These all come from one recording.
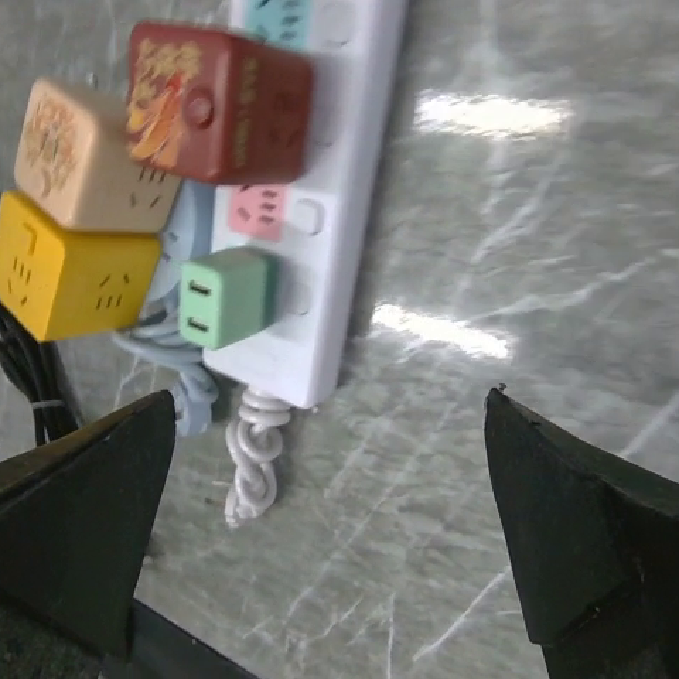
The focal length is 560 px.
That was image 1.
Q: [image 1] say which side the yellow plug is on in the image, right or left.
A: left
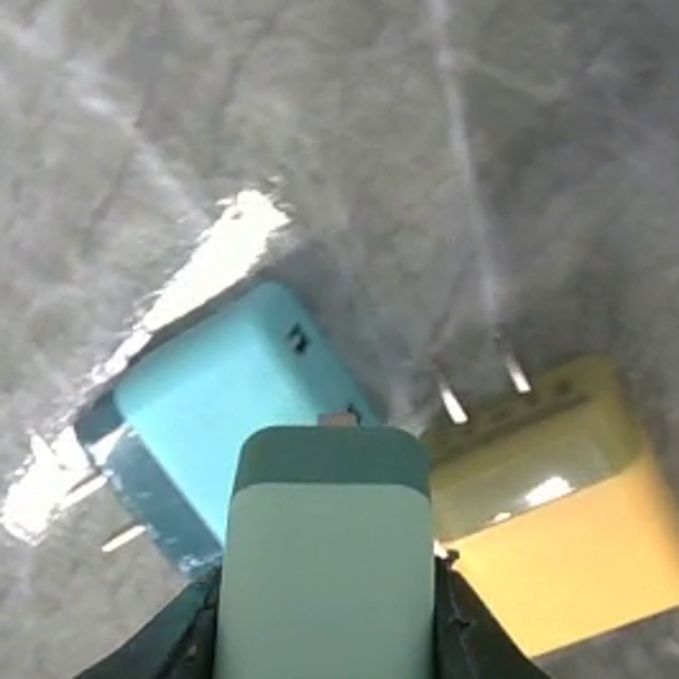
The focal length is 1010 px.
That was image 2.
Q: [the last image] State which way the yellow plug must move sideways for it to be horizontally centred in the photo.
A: left
